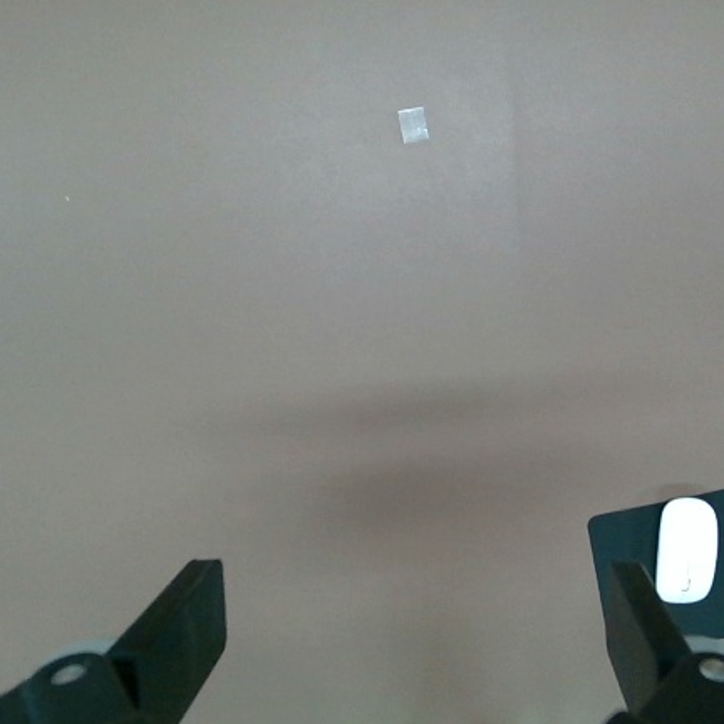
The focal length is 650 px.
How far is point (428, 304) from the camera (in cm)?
62.3
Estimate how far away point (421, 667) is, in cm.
67.9
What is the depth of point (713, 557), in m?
0.65
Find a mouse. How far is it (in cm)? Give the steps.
Location: (684, 574)
Endpoints: (683, 602), (691, 498)
Apparent span = sqrt((691 - 683)**2 + (602 - 498)**2) = 104 px
True span ~ 10.9 cm
Distance = focal length * true span / apparent span = 650 * 10.9 / 104 = 68.1 cm
